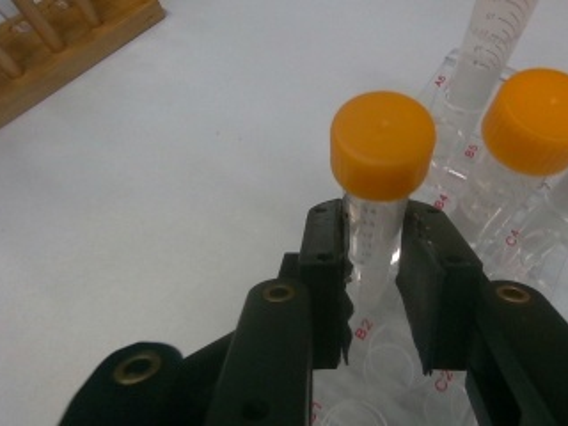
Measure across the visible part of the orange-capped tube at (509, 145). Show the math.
True span ≈ 1.7 cm
Opposite edges: (483, 119), (542, 178)
Apparent span = √((542 − 483)² + (178 − 119)²) = 83 px
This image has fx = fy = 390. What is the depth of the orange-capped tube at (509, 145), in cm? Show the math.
Depth = focal length × true span ÷ apparent span = 390 × 1.7 ÷ 83 = 8.0 cm
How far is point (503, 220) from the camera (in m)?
0.086
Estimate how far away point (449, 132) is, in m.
0.141
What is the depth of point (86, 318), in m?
0.180
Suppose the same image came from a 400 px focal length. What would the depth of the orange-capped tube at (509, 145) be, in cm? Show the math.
Depth = focal length × true span ÷ apparent span = 400 × 1.7 ÷ 83 = 8.2 cm
